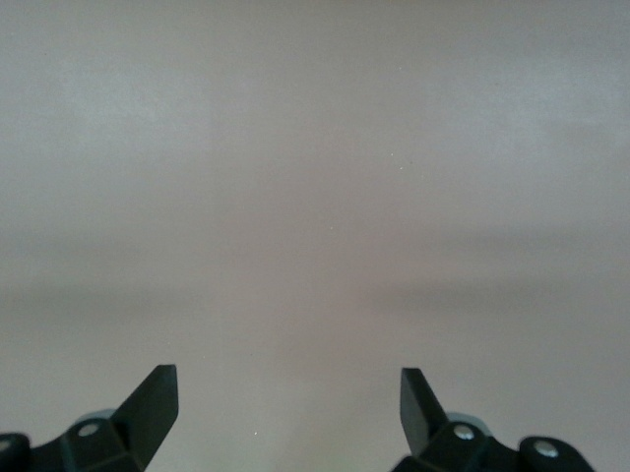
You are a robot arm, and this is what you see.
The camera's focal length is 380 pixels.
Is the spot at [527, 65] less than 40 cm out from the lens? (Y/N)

N.

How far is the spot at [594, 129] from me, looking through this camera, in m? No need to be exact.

0.51 m, roughly.

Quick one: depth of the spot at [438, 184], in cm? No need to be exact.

Depth: 53 cm.

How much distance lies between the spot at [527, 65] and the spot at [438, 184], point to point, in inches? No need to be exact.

Close to 7 in.

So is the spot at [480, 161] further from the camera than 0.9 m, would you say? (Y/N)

N.

